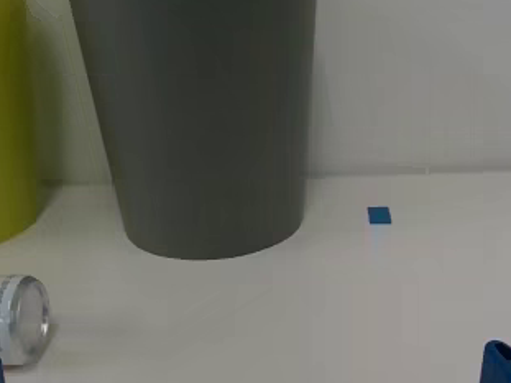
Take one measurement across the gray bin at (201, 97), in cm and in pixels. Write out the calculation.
True size ≈ 16.4 cm
Edge pixels: (96, 112), (308, 99)
Size in pixels = √((308 - 96)² + (112 - 99)²) = 212 px
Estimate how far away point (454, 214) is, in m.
0.559
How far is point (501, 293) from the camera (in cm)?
43.2
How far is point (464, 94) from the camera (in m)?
0.629
